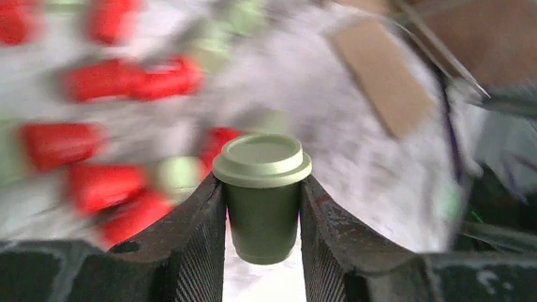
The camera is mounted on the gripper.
width (the red pod at 54,145) (cm): 2.7
